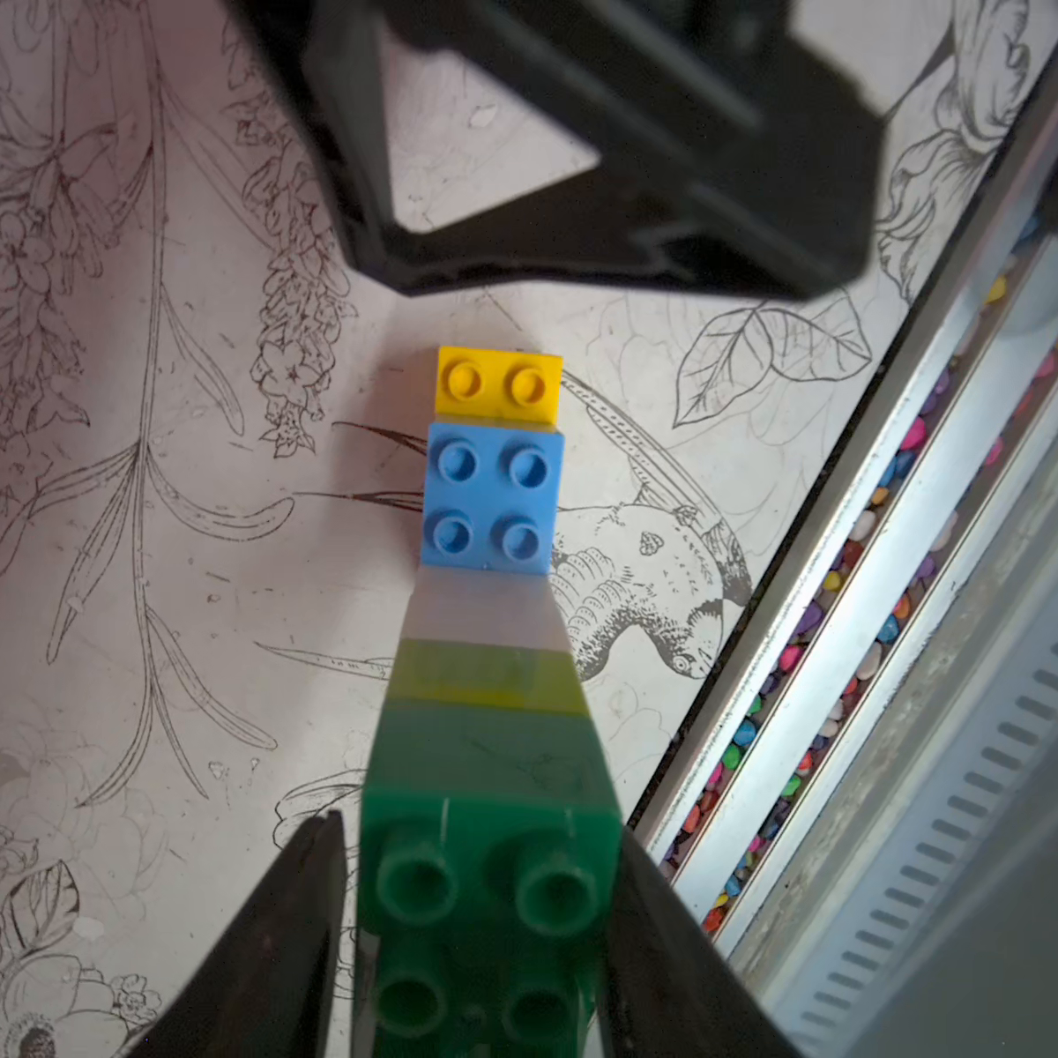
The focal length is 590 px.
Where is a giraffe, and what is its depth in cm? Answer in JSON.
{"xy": [492, 499], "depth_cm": 13.9}
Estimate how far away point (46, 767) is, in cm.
21.7
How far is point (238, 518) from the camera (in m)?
0.20
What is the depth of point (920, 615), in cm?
21.7
